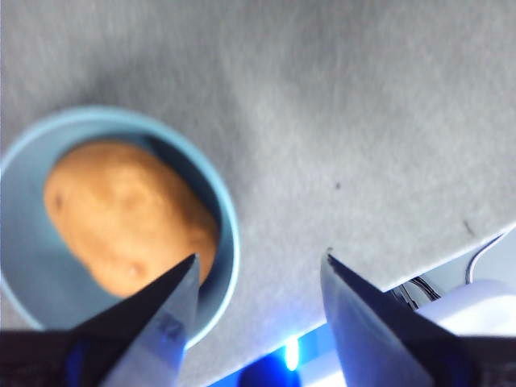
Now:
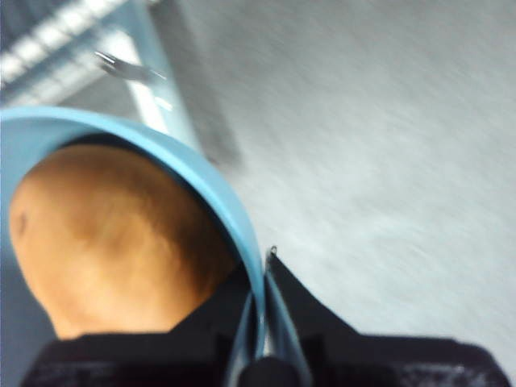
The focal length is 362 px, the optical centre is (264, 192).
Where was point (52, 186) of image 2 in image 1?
moved
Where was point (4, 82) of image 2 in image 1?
out of view
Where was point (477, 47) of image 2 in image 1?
out of view
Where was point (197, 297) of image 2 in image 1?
moved
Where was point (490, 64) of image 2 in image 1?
out of view
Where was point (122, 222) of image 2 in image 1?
moved
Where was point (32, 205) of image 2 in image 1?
moved
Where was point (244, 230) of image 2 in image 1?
moved
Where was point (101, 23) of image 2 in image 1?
out of view
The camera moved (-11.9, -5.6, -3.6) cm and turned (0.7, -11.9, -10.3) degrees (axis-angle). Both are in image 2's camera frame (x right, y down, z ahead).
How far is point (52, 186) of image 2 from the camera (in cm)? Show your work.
Same point in image 1: it moved, so can't triangulate
Estimated depth ≈ 10.9 cm
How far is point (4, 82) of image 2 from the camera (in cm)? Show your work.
Same point in image 1: out of view, so can't triangulate
Estimated depth ≈ 30.5 cm
